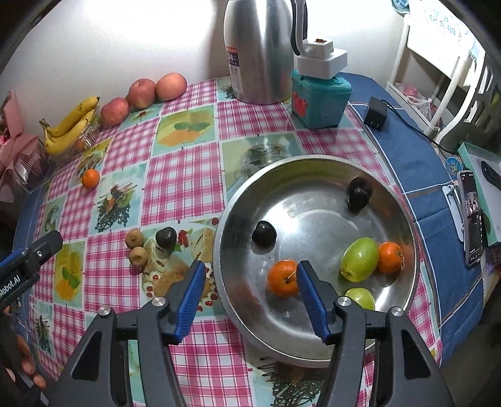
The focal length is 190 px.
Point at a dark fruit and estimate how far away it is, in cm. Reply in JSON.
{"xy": [265, 234], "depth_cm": 20.0}
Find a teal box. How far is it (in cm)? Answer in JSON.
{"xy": [319, 102], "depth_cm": 22.9}
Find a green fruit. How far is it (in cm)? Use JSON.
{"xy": [360, 257], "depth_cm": 16.3}
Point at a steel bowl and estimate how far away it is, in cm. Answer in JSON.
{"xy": [300, 194], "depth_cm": 23.4}
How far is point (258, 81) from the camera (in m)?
0.28
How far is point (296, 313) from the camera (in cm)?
17.9
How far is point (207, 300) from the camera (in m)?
0.19
